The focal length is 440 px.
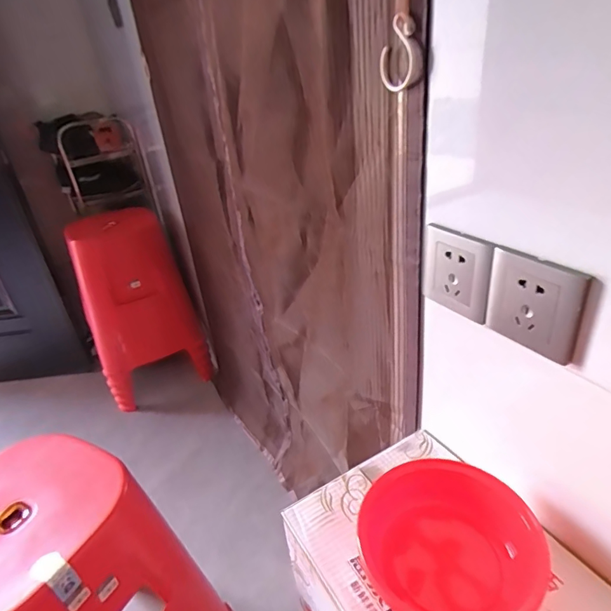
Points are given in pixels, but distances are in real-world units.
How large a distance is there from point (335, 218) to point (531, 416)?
35.2 cm

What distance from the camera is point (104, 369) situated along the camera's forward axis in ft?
5.063

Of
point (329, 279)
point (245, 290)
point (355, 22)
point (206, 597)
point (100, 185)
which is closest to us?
point (355, 22)

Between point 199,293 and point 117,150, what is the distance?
0.693m

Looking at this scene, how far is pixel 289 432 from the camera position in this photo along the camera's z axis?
127.6cm

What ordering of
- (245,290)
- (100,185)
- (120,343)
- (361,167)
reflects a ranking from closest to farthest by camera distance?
(361,167), (245,290), (120,343), (100,185)

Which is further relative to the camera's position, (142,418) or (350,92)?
(142,418)

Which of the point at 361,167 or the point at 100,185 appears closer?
the point at 361,167

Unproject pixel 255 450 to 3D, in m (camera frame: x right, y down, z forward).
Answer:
(-0.156, 0.447, 1.369)

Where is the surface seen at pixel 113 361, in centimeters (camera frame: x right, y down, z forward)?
(-66.3, 19.2, 153.3)

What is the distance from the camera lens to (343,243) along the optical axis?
2.106 ft

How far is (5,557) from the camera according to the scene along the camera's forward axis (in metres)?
0.582

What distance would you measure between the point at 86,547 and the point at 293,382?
1.851 feet

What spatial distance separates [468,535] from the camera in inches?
18.37

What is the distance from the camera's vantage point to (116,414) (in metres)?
1.604

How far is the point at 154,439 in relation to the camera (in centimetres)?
144.5

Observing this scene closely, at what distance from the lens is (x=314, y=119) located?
574 millimetres

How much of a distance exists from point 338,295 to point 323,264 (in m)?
0.057

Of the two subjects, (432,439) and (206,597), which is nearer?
(432,439)

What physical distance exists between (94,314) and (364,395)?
1.102m

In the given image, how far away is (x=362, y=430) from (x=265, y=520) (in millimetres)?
506

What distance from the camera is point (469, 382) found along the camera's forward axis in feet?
1.825

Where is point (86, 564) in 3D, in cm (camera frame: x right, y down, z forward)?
(-28.9, 34.0, 58.4)
